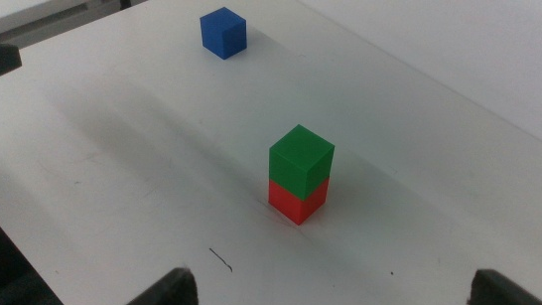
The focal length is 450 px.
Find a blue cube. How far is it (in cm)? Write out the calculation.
Location: (223, 32)
Endpoints: (202, 35), (245, 31)
Apparent size = sqrt((245 - 202)**2 + (35 - 31)**2) = 43 px
True size ~ 6.7 cm
Distance from the camera = focal length * true size / apparent size = 450 * 6.7 / 43 = 70.1 cm
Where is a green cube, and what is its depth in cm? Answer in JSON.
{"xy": [302, 159], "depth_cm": 46.2}
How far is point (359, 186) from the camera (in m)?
0.574
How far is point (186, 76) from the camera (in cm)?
66.3
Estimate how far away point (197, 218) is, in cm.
52.3
